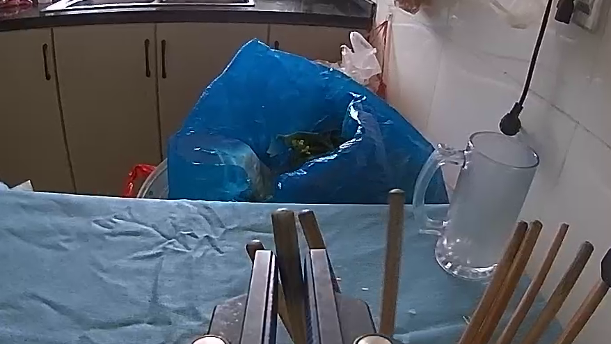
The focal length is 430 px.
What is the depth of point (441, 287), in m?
0.429
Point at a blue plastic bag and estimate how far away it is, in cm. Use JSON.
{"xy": [285, 131], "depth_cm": 80.0}
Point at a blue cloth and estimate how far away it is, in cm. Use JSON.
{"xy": [37, 288], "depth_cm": 36.1}
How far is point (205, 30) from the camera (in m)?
1.327
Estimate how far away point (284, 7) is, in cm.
140.0
